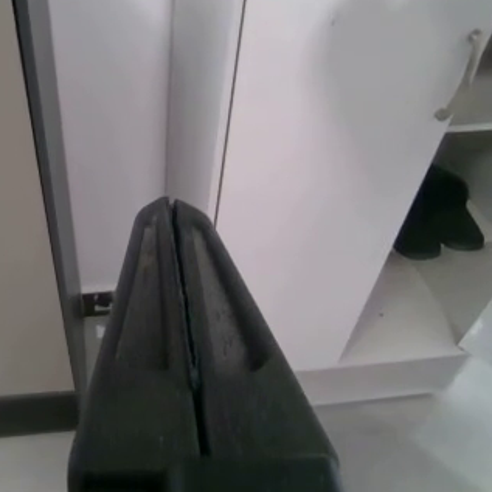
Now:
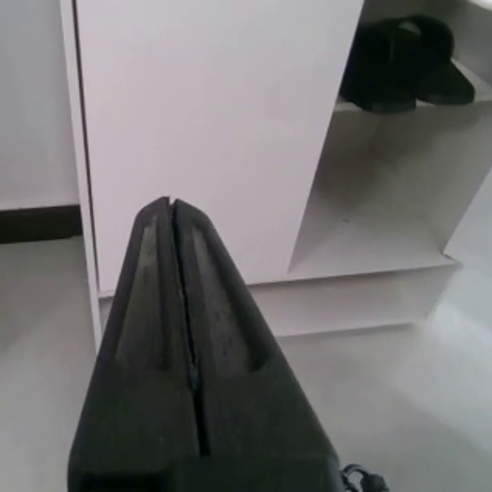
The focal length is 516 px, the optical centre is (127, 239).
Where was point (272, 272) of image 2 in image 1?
[325, 361]
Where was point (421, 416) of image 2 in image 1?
[438, 470]
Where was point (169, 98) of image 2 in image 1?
[273, 270]
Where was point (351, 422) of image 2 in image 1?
[384, 475]
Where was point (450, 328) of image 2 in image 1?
[463, 399]
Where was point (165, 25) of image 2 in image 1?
[279, 234]
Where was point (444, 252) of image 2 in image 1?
[459, 344]
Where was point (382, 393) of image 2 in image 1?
[407, 450]
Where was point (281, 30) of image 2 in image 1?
[356, 231]
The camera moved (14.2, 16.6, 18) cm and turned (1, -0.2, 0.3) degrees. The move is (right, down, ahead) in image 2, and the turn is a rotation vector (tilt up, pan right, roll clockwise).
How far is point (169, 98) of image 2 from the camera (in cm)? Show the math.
In image 1: (273, 270)
Lens distortion: small
Corrected for the turn = (273, 270) rotated by (-1, 0.2, -0.3) degrees = (275, 278)
Disparity in y = 278 − 98 = 180 px
Pixels from centre = 278 − 239 = 39 px
Depth = (focal length × move down − pixels from centre × move ahead) / disparity = (516 × 16.6 − 39 × 18) / 180 = (8565.6 − 702) / 180 = 7863.6 / 180 = 43.7 cm
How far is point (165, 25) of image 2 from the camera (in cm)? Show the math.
In image 1: (279, 234)
Lens distortion: small
Corrected for the turn = (279, 234) rotated by (-1, 0.2, -0.3) degrees = (281, 242)
Disparity in y = 242 − 25 = 217 px
Pixels from centre = 242 − 239 = 3 px
Depth = (focal length × move down − pixels from centre × move ahead) / disparity = (516 × 16.6 − 3 × 18) / 217 = (8565.6 − 54) / 217 = 8511.6 / 217 = 39.2 cm
